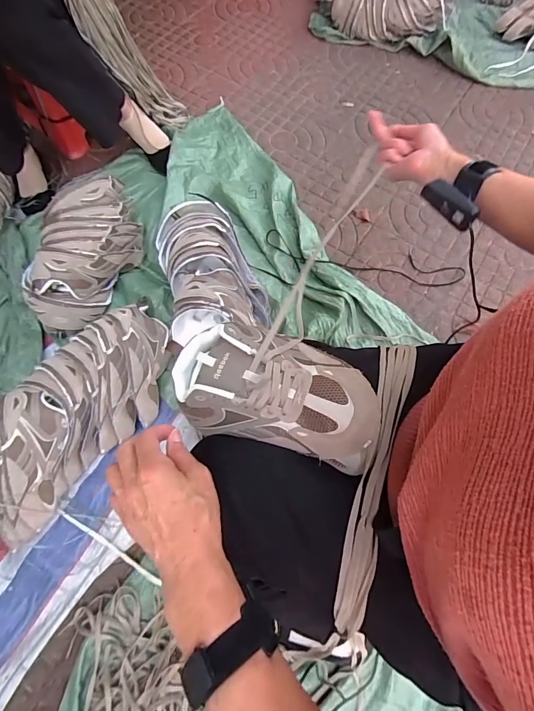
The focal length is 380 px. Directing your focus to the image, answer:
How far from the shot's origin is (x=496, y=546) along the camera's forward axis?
0.19 meters

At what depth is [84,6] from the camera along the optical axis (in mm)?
708

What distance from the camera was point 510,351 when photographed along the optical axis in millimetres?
234

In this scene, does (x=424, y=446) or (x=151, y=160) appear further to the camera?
(x=151, y=160)

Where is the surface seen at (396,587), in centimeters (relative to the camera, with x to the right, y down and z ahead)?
(12.5, 21.6, 37.2)

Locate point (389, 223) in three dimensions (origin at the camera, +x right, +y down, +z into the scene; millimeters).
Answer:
(337, -365, 970)

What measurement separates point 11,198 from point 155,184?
0.34 metres

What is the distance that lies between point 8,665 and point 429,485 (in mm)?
786

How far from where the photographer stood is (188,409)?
0.46 m

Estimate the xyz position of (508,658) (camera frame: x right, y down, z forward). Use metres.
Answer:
(0.109, 0.134, 0.176)

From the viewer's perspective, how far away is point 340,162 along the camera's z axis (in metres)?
1.02

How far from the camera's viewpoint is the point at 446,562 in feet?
0.74

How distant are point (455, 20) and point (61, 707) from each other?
202.0 cm

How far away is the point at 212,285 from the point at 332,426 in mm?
413

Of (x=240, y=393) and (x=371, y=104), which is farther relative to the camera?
(x=371, y=104)

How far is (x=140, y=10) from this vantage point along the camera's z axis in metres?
1.19

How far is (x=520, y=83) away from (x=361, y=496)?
56.92 inches

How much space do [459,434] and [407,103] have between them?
1234 millimetres

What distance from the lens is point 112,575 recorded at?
2.394 ft

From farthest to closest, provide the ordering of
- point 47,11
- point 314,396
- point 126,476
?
point 47,11, point 314,396, point 126,476

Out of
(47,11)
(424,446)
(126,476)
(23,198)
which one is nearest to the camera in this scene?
(424,446)

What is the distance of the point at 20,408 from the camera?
649 millimetres

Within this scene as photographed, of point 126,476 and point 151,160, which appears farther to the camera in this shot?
point 151,160
